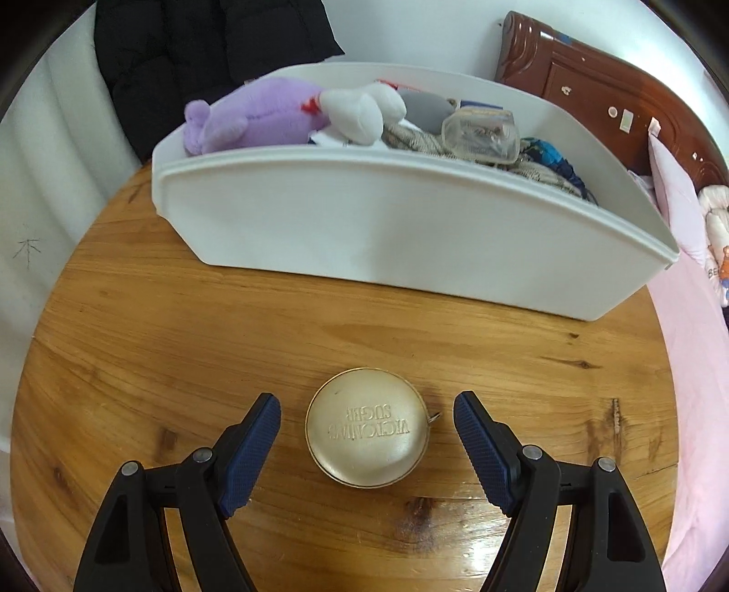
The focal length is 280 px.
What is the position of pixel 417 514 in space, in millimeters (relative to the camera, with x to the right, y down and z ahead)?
(23, 88, 106)

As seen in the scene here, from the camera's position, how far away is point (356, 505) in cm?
10.9

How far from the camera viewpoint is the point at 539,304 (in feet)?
0.482

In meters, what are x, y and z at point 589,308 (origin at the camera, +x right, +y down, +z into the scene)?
(0.142, -0.008, 0.138)

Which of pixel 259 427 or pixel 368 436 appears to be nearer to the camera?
pixel 259 427

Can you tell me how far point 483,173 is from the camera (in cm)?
8.6

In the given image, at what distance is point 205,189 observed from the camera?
0.356ft

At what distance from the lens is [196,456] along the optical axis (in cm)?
6.8

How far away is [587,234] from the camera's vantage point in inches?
3.58

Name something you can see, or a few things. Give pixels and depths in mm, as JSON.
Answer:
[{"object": "round gold case", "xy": [367, 427], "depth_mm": 114}, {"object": "white bin", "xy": [410, 237], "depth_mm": 123}]

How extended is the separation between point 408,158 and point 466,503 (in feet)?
0.486

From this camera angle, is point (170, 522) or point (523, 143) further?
point (523, 143)

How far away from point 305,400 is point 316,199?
0.093 metres

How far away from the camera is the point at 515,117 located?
8.64 inches

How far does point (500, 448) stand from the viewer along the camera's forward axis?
7.2cm

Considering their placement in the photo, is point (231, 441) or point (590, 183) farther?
point (590, 183)

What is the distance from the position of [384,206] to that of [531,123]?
0.897 feet

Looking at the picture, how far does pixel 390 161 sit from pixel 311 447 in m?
0.119
